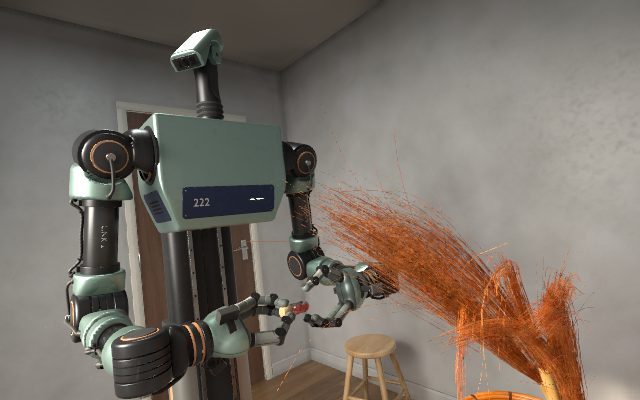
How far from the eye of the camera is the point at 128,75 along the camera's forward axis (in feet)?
7.119

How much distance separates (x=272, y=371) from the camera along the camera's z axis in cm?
260.6

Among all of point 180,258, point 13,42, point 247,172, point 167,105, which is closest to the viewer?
point 247,172

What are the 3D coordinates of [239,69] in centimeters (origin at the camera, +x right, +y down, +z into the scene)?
(-64.7, -104.8, 271.2)

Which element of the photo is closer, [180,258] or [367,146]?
[180,258]

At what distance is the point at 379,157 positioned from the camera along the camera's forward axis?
7.249 ft

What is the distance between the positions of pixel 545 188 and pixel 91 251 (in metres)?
1.700

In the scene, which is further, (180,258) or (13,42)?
(13,42)

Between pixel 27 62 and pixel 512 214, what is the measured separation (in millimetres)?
2665

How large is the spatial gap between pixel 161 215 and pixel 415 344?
72.61 inches

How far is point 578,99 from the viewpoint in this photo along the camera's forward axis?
4.629 ft

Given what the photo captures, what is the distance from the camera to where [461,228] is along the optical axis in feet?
5.974

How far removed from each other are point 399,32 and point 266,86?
4.094 feet

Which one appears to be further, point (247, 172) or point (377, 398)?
point (377, 398)

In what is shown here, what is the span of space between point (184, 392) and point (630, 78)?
1849 mm

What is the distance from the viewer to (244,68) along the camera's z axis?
108.01 inches

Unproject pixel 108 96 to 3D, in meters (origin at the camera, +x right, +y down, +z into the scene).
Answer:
(-1.305, -0.639, 2.083)

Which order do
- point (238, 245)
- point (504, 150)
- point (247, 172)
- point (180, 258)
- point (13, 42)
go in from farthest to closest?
point (238, 245)
point (13, 42)
point (504, 150)
point (180, 258)
point (247, 172)

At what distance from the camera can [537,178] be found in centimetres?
153.9

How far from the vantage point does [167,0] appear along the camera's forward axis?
74.87 inches

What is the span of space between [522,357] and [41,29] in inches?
103.97

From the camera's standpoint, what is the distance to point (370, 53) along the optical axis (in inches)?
87.28

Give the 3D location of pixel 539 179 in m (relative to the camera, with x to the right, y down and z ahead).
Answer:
(0.997, -0.093, 1.533)
